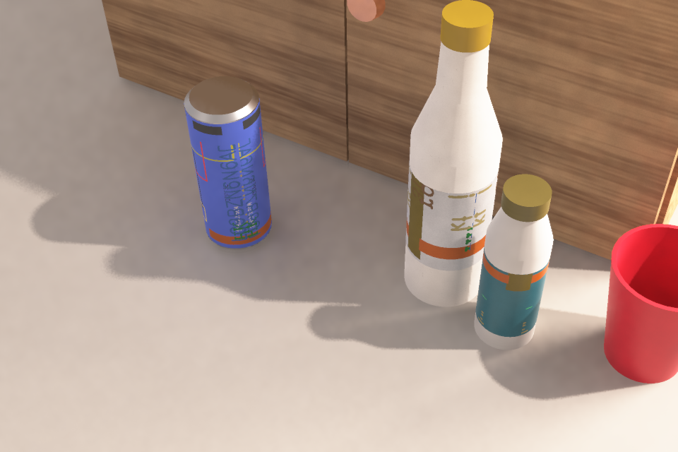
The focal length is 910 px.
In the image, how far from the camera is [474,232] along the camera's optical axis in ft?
2.055

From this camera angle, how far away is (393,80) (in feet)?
2.306

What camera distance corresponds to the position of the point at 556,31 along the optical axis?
1.972 feet

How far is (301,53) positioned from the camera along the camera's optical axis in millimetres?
736

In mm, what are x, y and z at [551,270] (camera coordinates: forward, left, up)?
(701, -163, -34)

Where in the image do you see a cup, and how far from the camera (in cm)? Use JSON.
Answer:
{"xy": [637, 318], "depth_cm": 57.7}

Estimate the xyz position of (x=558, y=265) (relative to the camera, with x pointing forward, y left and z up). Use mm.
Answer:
(705, -169, -30)

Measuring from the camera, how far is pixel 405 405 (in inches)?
24.32

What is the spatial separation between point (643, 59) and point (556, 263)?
0.608 feet

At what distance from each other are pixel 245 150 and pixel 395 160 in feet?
0.509

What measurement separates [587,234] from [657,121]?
12.2 centimetres

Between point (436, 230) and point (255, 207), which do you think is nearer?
point (436, 230)

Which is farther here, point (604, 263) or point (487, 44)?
point (604, 263)

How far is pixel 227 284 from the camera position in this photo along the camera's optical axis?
697 millimetres

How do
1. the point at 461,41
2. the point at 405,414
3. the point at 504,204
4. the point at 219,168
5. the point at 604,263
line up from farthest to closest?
the point at 604,263 → the point at 219,168 → the point at 405,414 → the point at 504,204 → the point at 461,41

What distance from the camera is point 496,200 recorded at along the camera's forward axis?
72.7 centimetres

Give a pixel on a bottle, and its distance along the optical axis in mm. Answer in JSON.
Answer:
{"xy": [515, 264], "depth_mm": 586}

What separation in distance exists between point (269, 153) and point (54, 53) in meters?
0.277

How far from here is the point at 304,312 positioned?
26.63 inches
